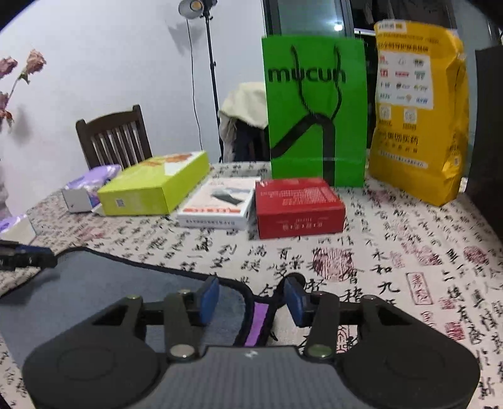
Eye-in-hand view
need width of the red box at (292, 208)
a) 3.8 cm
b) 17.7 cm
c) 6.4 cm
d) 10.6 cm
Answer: d)
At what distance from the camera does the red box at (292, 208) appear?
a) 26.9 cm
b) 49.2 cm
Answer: a)
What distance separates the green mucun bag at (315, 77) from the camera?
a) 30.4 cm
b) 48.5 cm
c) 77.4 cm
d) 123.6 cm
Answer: a)
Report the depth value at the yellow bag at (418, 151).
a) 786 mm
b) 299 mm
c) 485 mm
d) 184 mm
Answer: b)
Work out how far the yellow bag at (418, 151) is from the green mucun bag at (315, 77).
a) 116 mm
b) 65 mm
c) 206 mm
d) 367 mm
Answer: c)
